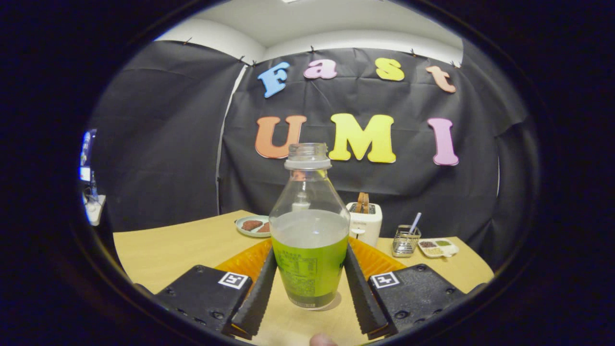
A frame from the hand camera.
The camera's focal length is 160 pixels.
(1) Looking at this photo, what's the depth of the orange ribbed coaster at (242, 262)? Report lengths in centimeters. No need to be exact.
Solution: The depth of the orange ribbed coaster at (242, 262) is 9 centimeters.
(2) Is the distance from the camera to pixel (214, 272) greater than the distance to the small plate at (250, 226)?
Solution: nope
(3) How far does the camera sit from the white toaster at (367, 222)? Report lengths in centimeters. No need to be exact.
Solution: The estimated depth of the white toaster at (367, 222) from the camera is 40 centimeters.
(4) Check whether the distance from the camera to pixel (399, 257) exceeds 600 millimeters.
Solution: nope
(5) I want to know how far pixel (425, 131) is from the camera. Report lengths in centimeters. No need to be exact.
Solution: Pixel (425, 131) sits 57 centimeters from the camera.
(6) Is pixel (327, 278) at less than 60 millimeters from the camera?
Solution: nope
